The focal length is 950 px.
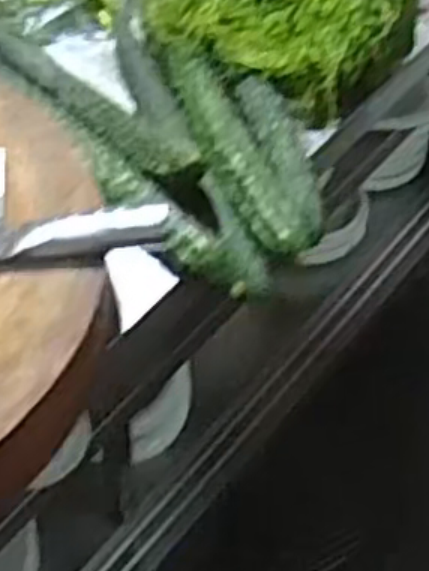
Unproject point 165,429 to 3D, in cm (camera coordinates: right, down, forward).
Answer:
(-6.6, 19.4, 128.2)

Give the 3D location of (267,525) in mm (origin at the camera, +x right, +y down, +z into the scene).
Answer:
(80, 362, 1440)

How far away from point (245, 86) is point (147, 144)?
12.6cm

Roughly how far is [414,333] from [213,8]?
0.953m

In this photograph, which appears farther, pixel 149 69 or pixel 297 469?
pixel 297 469

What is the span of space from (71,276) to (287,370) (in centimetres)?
86.7

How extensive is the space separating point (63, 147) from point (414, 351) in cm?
106.1

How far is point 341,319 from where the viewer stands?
60.84 inches

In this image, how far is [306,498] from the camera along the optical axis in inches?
58.22

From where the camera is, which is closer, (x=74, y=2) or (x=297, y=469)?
(x=74, y=2)

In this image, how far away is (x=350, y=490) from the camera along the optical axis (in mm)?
1512

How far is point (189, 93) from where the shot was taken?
0.834 m

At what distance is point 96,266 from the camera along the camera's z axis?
0.659 metres

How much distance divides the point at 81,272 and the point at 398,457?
40.80 inches

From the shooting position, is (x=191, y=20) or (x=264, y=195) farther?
(x=191, y=20)

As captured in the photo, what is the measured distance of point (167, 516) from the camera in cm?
132.3

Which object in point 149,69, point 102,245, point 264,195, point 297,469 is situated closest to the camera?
point 102,245

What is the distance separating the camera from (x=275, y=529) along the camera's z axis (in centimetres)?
144.6

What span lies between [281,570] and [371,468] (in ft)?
0.742

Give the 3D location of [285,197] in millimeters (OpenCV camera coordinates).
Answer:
(58, -72, 766)

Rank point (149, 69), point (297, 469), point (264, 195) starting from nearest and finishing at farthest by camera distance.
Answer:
point (264, 195)
point (149, 69)
point (297, 469)

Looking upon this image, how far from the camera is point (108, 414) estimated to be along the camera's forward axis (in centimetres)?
102.6

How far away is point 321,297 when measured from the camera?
151.8cm
